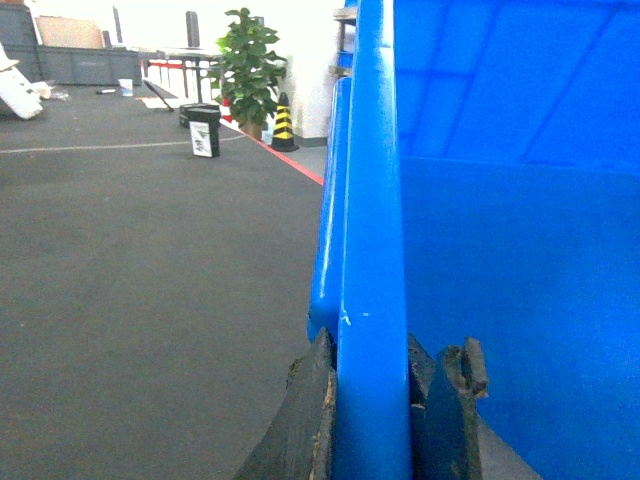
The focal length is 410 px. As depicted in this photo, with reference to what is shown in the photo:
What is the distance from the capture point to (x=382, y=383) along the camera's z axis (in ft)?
0.26

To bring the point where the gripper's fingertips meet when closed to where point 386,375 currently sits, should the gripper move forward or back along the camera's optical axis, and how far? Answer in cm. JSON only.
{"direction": "back", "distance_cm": 2.0}

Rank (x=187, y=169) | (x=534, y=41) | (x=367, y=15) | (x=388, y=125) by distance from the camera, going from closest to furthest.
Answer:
1. (x=388, y=125)
2. (x=367, y=15)
3. (x=534, y=41)
4. (x=187, y=169)

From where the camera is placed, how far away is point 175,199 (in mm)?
915

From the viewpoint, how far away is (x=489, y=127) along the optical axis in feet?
0.97

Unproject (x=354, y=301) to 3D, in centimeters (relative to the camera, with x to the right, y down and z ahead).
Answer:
(0.5, 1.2, 8.9)

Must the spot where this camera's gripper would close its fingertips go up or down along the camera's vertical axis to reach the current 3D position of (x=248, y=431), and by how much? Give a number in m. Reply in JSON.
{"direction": "down", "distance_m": 0.149}

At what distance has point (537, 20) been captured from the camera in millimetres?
227

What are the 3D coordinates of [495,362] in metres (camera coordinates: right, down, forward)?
(0.102, 0.071, 0.251)

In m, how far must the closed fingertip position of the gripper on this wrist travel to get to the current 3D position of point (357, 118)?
0.07

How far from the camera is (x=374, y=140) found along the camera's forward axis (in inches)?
4.76

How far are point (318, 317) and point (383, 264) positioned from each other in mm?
20

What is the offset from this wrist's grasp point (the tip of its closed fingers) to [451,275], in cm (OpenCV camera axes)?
(7.2, -0.5, 17.4)

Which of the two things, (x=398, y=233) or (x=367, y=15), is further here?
(x=367, y=15)

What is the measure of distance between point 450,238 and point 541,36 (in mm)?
133

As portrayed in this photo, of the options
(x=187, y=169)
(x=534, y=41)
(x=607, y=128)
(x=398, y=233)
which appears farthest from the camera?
(x=187, y=169)

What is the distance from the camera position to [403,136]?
0.937ft

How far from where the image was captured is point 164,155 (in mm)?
1221

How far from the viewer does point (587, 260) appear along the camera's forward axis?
0.957 feet

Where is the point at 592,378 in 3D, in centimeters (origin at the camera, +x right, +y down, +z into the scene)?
(16.0, 7.9, 24.7)

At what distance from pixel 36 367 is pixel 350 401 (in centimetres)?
49.2

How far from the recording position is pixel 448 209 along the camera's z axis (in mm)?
300

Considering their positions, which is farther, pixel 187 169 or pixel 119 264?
pixel 187 169

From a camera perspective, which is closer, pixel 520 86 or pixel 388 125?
pixel 388 125

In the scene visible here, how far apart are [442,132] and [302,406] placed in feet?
0.88

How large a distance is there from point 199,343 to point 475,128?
0.38 metres

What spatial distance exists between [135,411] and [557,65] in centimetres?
45.1
